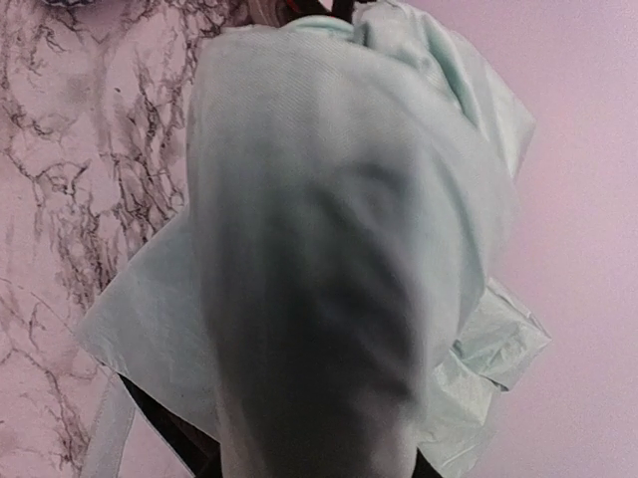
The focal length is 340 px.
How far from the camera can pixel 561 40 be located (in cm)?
37.7

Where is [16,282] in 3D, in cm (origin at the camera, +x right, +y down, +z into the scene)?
(-20.4, 3.1, 17.7)

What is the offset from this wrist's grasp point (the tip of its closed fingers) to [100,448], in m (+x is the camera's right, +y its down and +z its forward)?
(-0.166, 0.114, 0.106)

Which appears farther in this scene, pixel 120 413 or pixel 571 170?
pixel 571 170

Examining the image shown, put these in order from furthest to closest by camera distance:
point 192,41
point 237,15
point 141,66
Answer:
point 237,15, point 192,41, point 141,66

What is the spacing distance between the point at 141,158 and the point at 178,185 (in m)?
0.043

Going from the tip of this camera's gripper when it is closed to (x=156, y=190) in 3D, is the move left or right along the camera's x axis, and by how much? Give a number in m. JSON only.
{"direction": "left", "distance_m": 0.133}

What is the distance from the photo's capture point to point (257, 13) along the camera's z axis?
357 mm

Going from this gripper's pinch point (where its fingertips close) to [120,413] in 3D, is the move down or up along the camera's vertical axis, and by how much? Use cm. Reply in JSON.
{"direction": "down", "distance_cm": 8.8}

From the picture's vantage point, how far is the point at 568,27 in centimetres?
36.3

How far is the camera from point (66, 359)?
196 millimetres

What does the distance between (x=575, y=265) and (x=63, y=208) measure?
0.611 metres

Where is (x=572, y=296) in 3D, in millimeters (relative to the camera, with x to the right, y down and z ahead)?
(393, 89, 407)

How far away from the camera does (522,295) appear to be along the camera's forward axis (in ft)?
1.504

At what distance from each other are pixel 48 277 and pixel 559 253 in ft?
1.978

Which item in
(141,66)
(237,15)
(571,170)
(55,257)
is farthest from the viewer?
(571,170)

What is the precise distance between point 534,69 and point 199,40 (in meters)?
0.483

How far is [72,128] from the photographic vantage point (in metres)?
0.216

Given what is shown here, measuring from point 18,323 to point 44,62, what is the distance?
20.2 cm

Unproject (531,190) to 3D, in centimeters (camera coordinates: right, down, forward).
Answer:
(33.4, -7.0, 44.3)

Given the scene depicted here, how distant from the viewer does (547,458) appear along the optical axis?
413mm

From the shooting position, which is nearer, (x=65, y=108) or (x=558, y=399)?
(x=65, y=108)

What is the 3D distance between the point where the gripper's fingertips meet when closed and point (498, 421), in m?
0.567

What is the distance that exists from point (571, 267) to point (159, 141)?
552 mm

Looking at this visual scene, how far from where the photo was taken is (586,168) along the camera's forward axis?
1.259ft

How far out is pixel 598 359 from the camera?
37.4 centimetres
